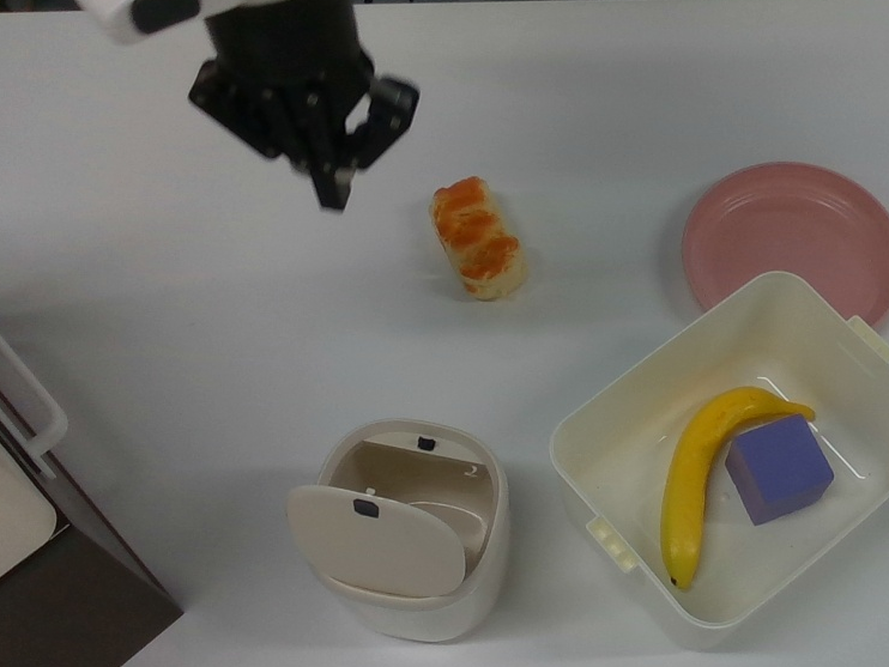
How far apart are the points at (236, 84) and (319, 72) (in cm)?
6.7
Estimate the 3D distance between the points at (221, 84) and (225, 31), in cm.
8.2
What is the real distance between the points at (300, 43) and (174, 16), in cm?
6.4
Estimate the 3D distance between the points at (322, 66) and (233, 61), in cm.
4.4
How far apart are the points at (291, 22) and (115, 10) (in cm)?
8.1
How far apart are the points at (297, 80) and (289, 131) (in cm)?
6.4
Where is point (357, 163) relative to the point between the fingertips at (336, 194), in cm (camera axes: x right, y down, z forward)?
2.5, -0.9, -5.1
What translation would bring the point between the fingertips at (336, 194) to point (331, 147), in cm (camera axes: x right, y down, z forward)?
1.1, -1.6, -5.6
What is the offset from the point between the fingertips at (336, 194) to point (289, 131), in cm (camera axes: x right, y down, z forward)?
-0.8, -2.2, -7.2
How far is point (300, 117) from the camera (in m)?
0.597
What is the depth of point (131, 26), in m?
0.467
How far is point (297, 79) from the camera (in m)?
0.540
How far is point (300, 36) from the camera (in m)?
0.519
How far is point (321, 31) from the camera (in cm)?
52.5
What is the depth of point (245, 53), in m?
0.524
